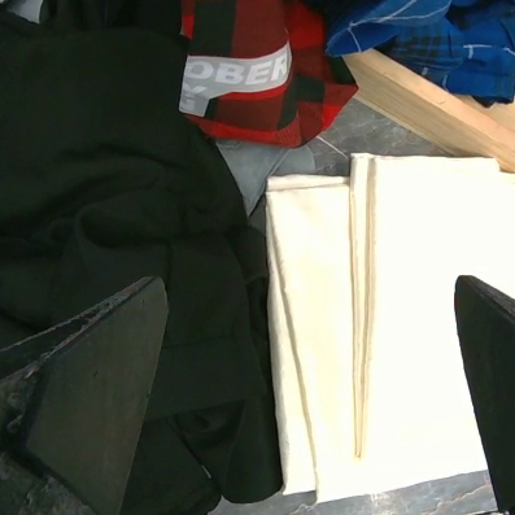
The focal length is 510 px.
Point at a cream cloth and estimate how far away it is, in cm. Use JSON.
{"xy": [369, 253], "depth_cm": 38.9}
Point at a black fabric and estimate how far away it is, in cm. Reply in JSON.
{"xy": [55, 184], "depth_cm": 31.2}
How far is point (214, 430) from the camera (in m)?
0.312
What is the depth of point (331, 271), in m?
0.385
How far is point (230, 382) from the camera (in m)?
0.311
